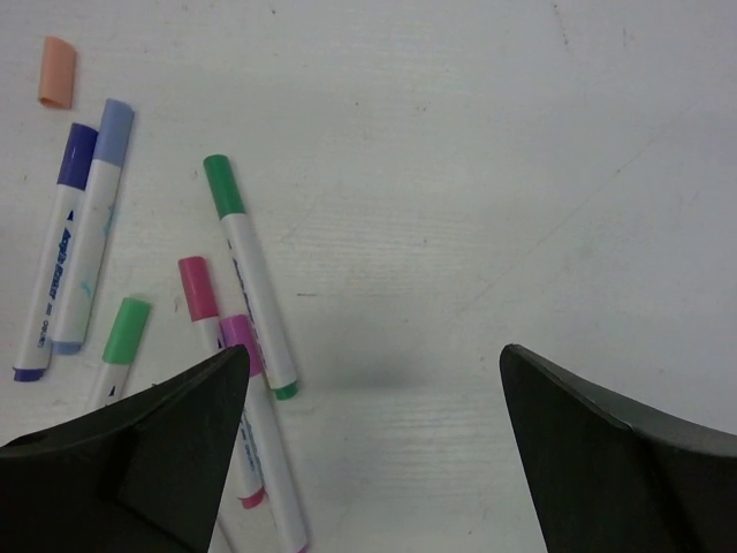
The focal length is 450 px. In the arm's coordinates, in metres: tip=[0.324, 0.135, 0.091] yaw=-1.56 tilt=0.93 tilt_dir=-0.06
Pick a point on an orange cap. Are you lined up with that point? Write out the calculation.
Orange cap: pixel (60, 54)
Spot straight below the gripper: (361, 327)
Gap right in the picture ≈ -0.144 m
Gap up in the picture ≈ 0.130 m
Picture right, in the arm's axes = (cos(yaw), sin(yaw)) = (cos(-1.56), sin(-1.56)) = (0.011, -1.000)
Picture up, in the arm's axes = (-sin(yaw), cos(yaw)) = (1.000, 0.011)
Move = gap right * picture right + gap up * picture up = -0.144 * (0.011, -1.000) + 0.130 * (1.000, 0.011) = (0.128, 0.145) m
Goal = tip + move = (0.324, 0.135) + (0.128, 0.145) = (0.452, 0.280) m
Distance to move = sqrt(0.128^2 + 0.145^2) = 0.193 m
Lined up (within 0.02 m)? 0.193 >= 0.02, so no
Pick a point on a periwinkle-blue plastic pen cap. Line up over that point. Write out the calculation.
Periwinkle-blue plastic pen cap: pixel (116, 123)
Spot straight below the gripper: (361, 327)
Gap right in the picture ≈ -0.117 m
Gap up in the picture ≈ 0.097 m
Picture right, in the arm's axes = (cos(yaw), sin(yaw)) = (cos(-1.56), sin(-1.56)) = (0.011, -1.000)
Picture up, in the arm's axes = (-sin(yaw), cos(yaw)) = (1.000, 0.011)
Move = gap right * picture right + gap up * picture up = -0.117 * (0.011, -1.000) + 0.097 * (1.000, 0.011) = (0.096, 0.118) m
Goal = tip + move = (0.324, 0.135) + (0.096, 0.118) = (0.420, 0.253) m
Distance to move = sqrt(0.096^2 + 0.118^2) = 0.152 m
Lined up before moving (within 0.02 m)? 0.152 >= 0.02, so no
